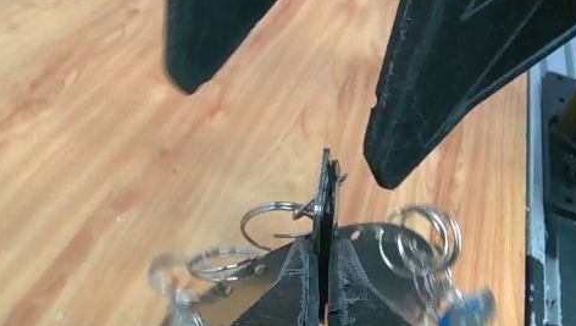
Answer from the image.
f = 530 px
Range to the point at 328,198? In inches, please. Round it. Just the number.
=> 5
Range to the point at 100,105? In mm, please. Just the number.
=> 396
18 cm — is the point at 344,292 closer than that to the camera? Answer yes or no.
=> Yes.
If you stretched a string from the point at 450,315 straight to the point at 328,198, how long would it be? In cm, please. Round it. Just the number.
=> 21
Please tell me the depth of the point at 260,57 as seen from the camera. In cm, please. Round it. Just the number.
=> 47
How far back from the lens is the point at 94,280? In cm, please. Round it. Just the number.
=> 30
